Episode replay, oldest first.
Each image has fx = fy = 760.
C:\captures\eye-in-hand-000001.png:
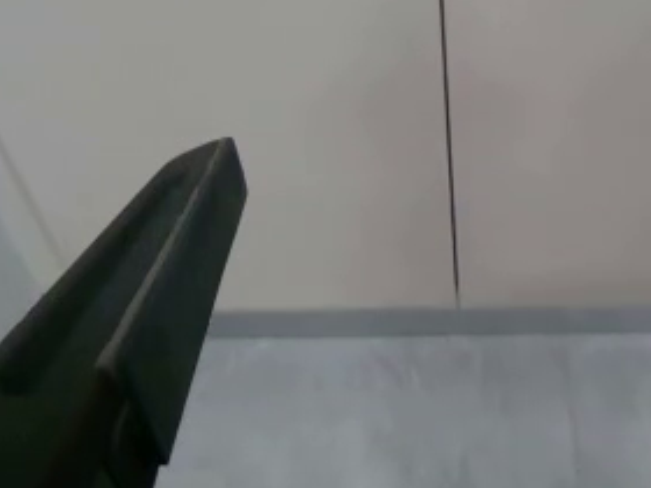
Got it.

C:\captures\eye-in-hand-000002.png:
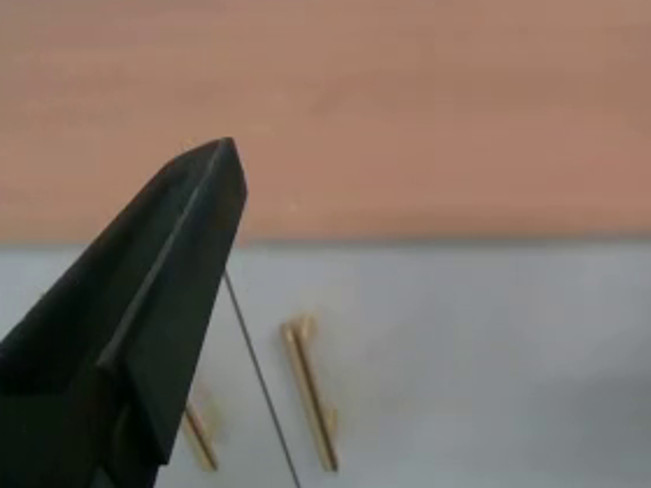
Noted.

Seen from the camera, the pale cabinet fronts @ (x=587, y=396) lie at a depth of 47.3cm.
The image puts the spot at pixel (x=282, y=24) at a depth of 51.0cm.
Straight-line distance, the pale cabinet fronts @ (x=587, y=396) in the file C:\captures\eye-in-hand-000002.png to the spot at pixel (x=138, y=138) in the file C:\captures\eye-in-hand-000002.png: 31.4cm.
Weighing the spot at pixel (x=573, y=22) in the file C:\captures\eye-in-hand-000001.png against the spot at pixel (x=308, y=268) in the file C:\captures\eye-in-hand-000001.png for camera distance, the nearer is the spot at pixel (x=573, y=22) in the file C:\captures\eye-in-hand-000001.png.
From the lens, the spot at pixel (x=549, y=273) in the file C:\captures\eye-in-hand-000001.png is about 79.2cm away.
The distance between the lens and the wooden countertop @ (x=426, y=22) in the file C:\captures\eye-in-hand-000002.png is 49.1cm.
